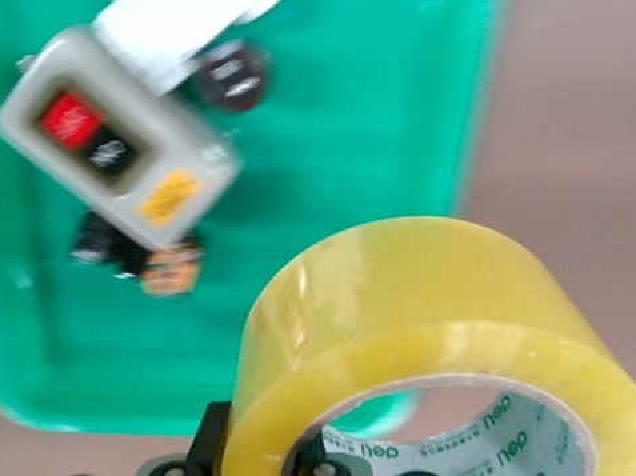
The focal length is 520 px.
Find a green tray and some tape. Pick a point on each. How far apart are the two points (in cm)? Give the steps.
Green tray: pixel (379, 40), depth ≈ 26.2 cm
Tape: pixel (406, 303), depth ≈ 11.2 cm
Difference in the image plane ≈ 11.6 cm
Depth difference = 26.2 − 11.2 = 15.0 cm
Straight-line distance = √(difference in the image plane² + depth difference²) = √(11.6² + 15.0²) = 19.0 cm
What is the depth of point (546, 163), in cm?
29.6
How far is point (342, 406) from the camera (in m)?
0.115
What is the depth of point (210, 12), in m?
0.221
